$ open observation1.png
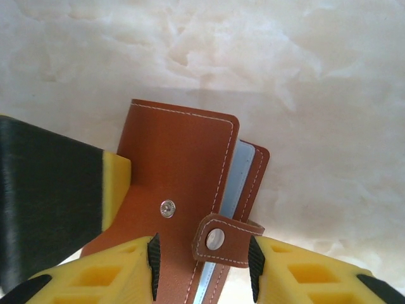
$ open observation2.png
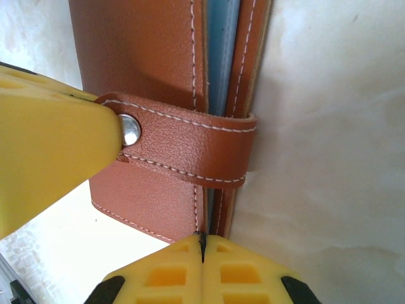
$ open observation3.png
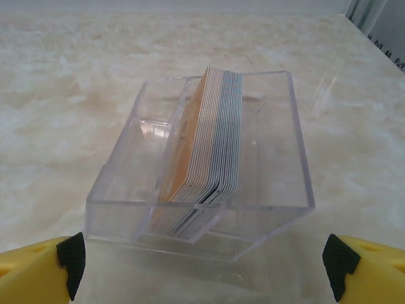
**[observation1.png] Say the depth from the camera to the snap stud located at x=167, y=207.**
Approx. 12.5 centimetres.

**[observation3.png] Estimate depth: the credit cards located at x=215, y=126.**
Approx. 11.8 centimetres.

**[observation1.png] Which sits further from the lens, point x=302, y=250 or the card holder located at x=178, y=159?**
The card holder located at x=178, y=159.

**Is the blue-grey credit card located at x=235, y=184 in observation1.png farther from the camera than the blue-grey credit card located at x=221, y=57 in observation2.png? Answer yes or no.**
Yes.

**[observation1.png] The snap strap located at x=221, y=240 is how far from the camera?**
Approx. 11.8 centimetres.

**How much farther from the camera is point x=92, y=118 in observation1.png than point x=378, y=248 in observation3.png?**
7.9 centimetres.

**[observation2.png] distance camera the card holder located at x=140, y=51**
Approx. 7.9 centimetres.

